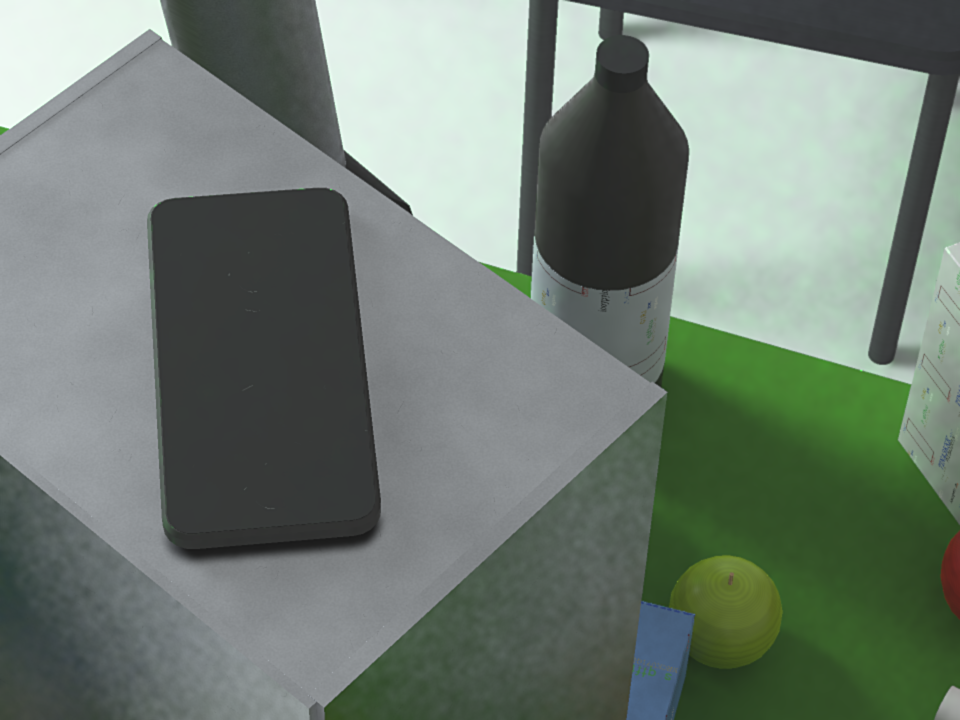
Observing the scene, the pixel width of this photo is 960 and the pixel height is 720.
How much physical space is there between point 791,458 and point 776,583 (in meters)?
0.097

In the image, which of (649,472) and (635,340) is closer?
(649,472)

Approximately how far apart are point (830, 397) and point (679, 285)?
1100mm

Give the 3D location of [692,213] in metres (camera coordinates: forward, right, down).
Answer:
(2.899, 0.231, -0.159)

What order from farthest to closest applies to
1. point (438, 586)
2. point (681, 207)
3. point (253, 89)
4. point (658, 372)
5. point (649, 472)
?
point (658, 372)
point (681, 207)
point (253, 89)
point (649, 472)
point (438, 586)

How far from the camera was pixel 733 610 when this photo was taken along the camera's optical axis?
1568mm

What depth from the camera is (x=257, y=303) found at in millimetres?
965

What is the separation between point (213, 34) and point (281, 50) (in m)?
0.041

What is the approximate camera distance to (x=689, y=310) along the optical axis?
2.815 meters

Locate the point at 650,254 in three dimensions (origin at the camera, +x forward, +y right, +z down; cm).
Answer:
(157.6, 10.1, -6.2)

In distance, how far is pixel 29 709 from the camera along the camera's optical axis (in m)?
1.092

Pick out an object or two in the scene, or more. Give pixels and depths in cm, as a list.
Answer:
- bottle (612, 210): 153.5 cm

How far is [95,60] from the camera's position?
3.022m

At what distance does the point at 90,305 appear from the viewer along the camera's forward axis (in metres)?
0.974

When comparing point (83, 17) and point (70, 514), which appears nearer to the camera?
point (70, 514)

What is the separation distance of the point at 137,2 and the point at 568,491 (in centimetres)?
223.7

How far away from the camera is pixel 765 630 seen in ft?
5.171

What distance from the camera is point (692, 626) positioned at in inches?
61.29
